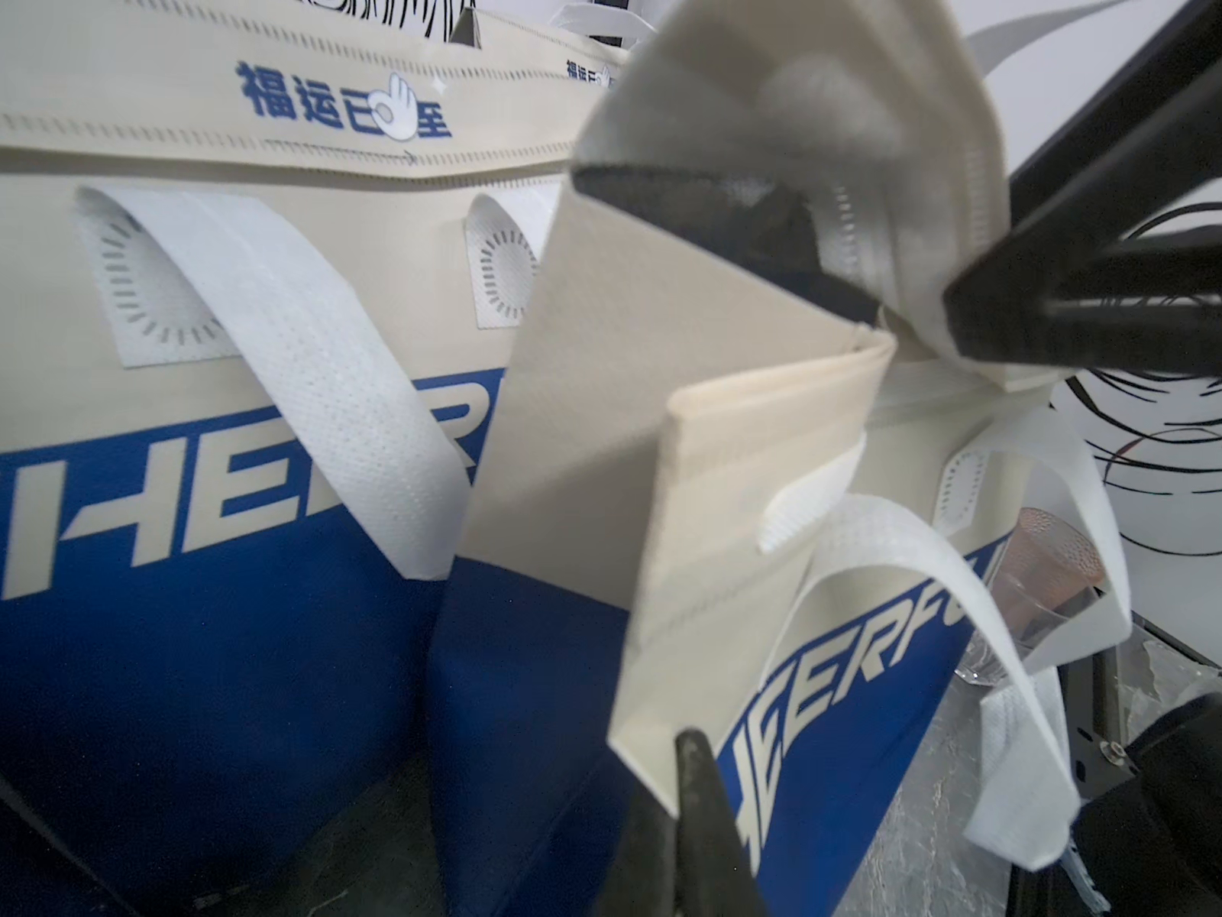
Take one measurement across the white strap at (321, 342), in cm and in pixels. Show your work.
Actual size ≈ 2.4 cm
Edge pixels: (264, 388), (363, 310)
Size in the image = √((363 - 264)² + (388 - 310)²) = 126 px
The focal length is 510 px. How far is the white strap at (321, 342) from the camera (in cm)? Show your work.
Depth = focal length × actual size / size in the image = 510 × 2.4 / 126 = 9.7 cm
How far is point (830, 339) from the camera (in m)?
0.074
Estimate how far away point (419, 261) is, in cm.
15.1
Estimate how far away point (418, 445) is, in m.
0.118
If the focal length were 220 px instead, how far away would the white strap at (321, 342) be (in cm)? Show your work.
Depth = focal length × actual size / size in the image = 220 × 2.4 / 126 = 4.2 cm
